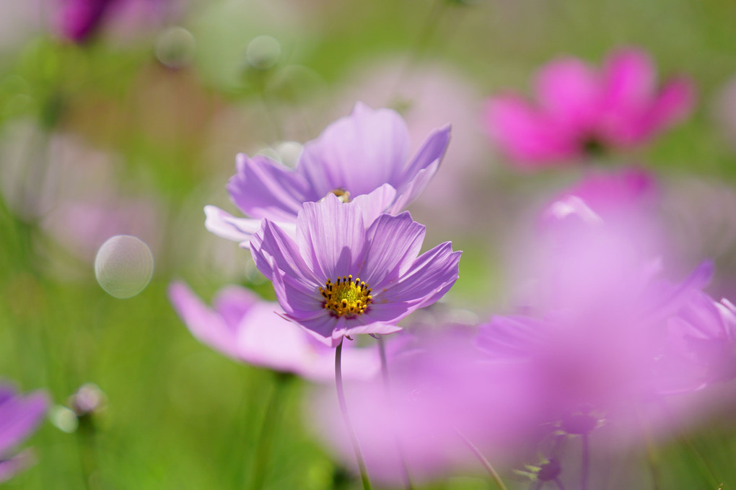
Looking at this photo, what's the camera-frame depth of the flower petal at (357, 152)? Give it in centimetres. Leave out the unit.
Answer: 28.4
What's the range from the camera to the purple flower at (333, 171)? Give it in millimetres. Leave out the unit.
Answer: 287
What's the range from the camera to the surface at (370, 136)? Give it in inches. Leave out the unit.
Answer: 11.1
